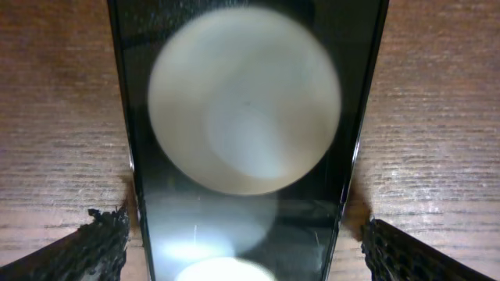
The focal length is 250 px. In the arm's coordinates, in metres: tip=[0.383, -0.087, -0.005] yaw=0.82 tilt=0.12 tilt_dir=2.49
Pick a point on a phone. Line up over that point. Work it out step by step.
Phone: pixel (264, 234)
Spot straight below the gripper: (247, 228)
Offset right in the picture ≈ 0.006 m
Offset up in the picture ≈ -0.004 m
Picture right, in the arm's axes = (cos(yaw), sin(yaw)) = (cos(0.82), sin(0.82)) = (0.682, 0.731)
Picture up, in the arm's axes = (-sin(yaw), cos(yaw)) = (-0.731, 0.682)
Move = offset right × picture right + offset up × picture up = 0.006 × (0.682, 0.731) + (-0.004) × (-0.731, 0.682) = (0.007, 0.002) m
Target = tip + move = (0.383, -0.087) + (0.007, 0.002) = (0.390, -0.085) m
Distance to move = √(0.007² + 0.002²) = 0.007 m
Lined up before moving (within 0.02 m)? 0.007 < 0.02, so yes
